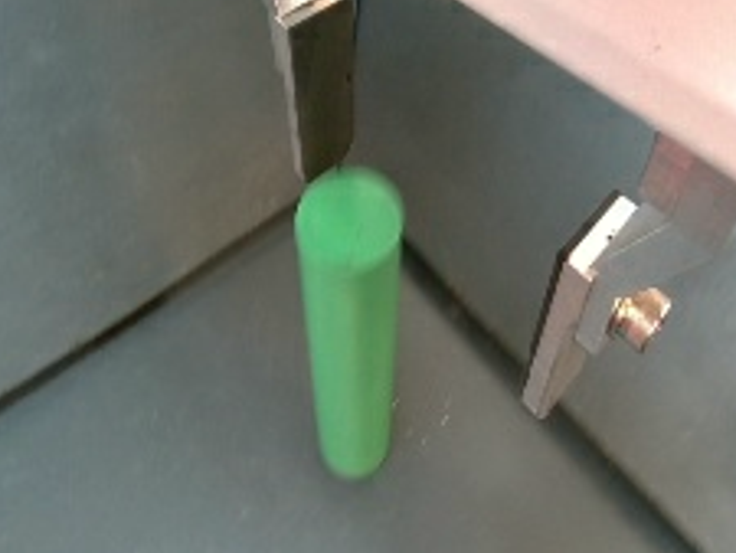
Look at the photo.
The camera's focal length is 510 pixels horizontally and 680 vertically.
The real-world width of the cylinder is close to 30 mm.
